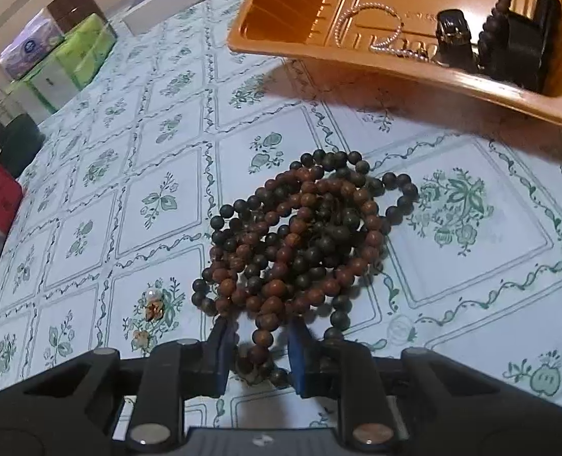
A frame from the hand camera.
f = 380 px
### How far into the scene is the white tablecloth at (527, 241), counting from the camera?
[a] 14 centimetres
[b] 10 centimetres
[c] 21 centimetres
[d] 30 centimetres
a

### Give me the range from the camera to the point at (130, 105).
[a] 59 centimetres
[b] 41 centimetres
b

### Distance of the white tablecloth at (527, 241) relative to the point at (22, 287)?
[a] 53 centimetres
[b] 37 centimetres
b

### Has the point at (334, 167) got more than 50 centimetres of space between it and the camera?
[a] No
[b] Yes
a

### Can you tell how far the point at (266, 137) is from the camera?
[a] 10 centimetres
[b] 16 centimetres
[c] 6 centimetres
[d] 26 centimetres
d

